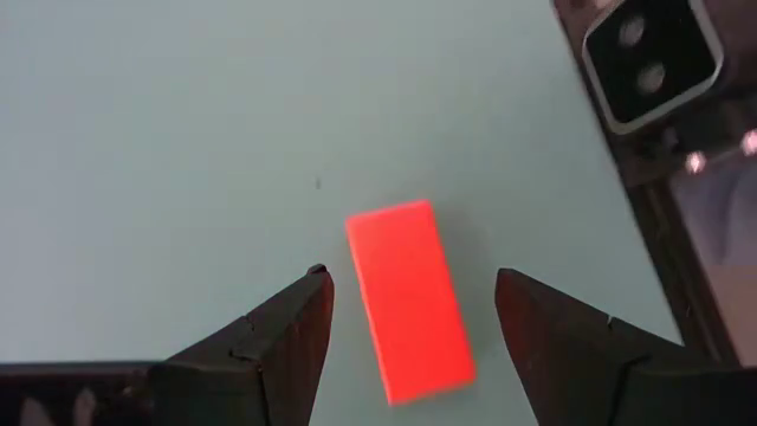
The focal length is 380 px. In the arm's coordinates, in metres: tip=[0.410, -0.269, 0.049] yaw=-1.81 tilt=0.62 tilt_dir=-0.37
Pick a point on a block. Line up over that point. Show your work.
Block: at (411, 297)
Where the gripper would land: (408, 287)
Error right in the image ~ 0.001 m
Error up in the image ~ -0.003 m
Image right, in the arm's axes = (cos(yaw), sin(yaw)) = (cos(-1.81), sin(-1.81)) = (-0.237, -0.972)
Image up, in the arm's axes = (-sin(yaw), cos(yaw)) = (0.972, -0.237)
Move = error right * image right + error up * image up = 0.001 * (-0.237, -0.972) + (-0.003) * (0.972, -0.237) = (-0.003, 0.000) m
Target = tip + move = (0.410, -0.269) + (-0.003, 0.000) = (0.407, -0.269) m
Length of the move = sqrt((-0.003)**2 + 0.000**2) = 0.003 m
Lined up already (within 0.02 m)? 0.003 < 0.02, so yes
